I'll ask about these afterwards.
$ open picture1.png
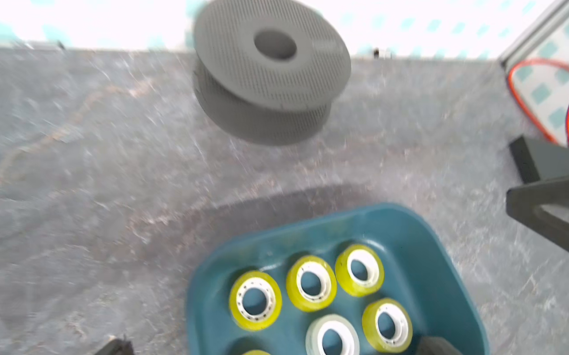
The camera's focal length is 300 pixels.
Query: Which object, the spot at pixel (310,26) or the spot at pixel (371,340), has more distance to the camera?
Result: the spot at pixel (310,26)
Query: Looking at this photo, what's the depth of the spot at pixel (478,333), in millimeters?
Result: 267 mm
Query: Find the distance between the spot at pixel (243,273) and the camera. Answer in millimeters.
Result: 291 mm
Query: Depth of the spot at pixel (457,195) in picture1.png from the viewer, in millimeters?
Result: 429 mm
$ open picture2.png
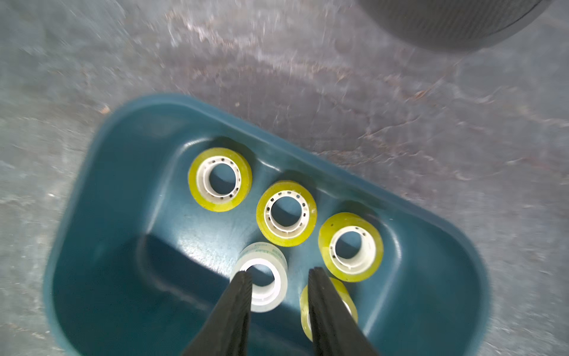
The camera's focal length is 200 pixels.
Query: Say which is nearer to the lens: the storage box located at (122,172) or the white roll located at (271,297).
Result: the storage box
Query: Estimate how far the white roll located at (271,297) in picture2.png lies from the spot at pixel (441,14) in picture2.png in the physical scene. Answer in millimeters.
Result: 260 mm
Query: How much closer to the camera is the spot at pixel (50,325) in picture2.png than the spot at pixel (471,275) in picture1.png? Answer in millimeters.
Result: 254 mm
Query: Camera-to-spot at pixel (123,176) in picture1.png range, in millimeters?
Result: 310 mm
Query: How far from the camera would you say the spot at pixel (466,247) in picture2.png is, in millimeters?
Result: 113 mm
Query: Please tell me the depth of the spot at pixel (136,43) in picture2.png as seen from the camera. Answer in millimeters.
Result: 178 mm
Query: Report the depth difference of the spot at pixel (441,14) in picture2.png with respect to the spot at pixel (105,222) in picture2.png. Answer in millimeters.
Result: 24 mm
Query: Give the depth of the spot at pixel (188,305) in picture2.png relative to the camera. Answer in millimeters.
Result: 174 mm
